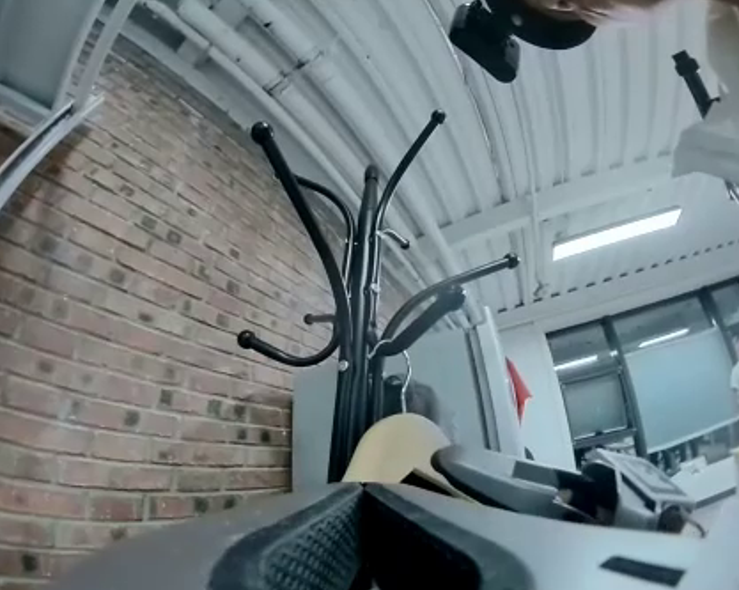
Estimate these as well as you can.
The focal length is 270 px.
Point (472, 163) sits 1.740 m from the camera.
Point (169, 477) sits 0.393 m from the camera.
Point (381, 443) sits 0.186 m from the camera.
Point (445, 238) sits 2.108 m from the camera.
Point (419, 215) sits 1.635 m from the camera.
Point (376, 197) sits 0.436 m from the camera.
